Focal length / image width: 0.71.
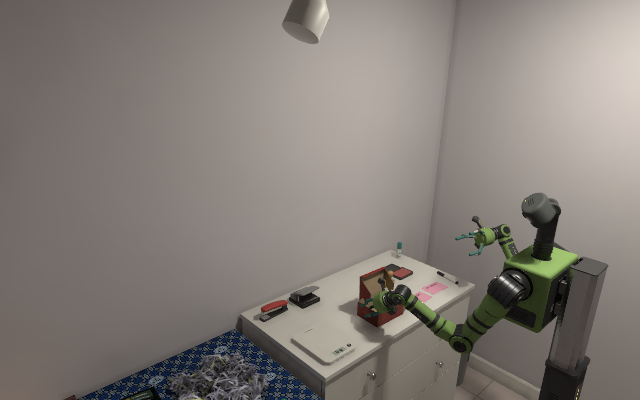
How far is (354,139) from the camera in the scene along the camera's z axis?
225.7 centimetres

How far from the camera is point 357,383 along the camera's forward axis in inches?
72.03

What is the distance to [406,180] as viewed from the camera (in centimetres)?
265.6

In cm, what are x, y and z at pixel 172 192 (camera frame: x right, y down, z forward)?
(-53.4, -2.7, 165.8)

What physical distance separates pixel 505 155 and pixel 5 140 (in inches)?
89.16

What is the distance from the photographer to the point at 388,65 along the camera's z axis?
229.0 cm

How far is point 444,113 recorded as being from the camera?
2737 millimetres

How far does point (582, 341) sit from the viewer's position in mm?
1577

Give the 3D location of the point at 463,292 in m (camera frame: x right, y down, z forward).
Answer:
(0.711, 0.458, 2.267)

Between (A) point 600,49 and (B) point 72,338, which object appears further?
(A) point 600,49

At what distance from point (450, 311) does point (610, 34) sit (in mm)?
1461

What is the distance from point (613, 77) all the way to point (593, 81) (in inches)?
3.21

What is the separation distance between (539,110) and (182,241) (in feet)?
6.077

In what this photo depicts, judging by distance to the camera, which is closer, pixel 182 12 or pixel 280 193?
pixel 182 12

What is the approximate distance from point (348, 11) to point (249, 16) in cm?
52.8

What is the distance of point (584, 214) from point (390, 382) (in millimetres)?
1270

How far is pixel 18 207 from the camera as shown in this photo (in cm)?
133.4

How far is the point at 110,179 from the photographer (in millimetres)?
1495

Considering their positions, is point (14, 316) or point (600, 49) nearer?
point (14, 316)

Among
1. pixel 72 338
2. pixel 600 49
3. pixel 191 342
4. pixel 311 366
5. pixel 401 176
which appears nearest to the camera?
pixel 72 338

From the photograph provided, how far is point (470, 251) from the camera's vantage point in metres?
2.794

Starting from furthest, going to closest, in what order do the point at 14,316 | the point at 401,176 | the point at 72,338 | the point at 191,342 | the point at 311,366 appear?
1. the point at 401,176
2. the point at 191,342
3. the point at 311,366
4. the point at 72,338
5. the point at 14,316

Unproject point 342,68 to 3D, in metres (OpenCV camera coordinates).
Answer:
(0.102, -0.597, 2.079)
